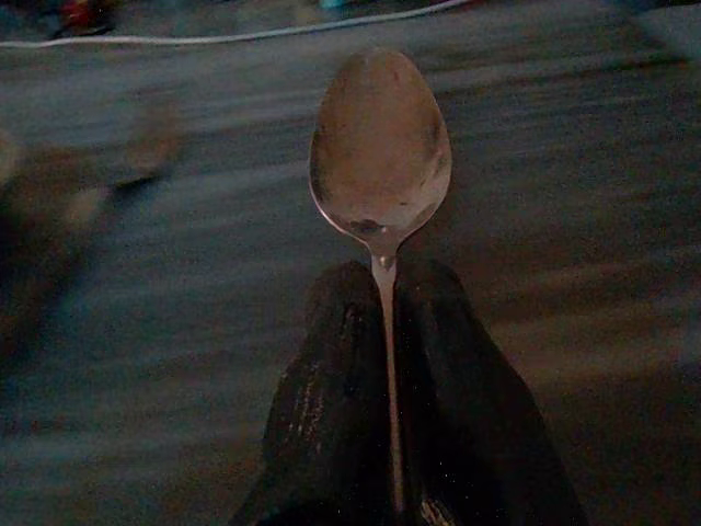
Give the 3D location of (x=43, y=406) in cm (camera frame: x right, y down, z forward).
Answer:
(-8.3, 4.0, 12.0)

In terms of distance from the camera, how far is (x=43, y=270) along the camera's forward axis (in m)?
0.158

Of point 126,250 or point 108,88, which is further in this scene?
point 108,88

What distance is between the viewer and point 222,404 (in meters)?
0.114

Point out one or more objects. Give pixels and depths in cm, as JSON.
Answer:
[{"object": "spoon", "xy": [378, 153], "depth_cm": 12.3}]

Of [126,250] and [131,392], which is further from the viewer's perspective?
[126,250]

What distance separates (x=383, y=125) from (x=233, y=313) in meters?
0.070

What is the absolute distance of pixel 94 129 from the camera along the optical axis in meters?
0.243

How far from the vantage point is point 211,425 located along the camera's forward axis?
110mm

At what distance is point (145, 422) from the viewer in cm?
11.3

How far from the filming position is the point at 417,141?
0.408 ft

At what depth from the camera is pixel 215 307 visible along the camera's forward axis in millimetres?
136

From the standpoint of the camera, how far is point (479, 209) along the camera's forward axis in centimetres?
14.7

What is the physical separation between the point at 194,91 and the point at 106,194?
0.107 meters

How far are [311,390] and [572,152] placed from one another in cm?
15.4

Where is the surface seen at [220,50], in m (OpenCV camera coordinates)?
(-0.093, -0.147, 0.317)

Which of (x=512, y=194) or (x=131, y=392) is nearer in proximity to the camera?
(x=131, y=392)

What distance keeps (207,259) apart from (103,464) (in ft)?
0.223
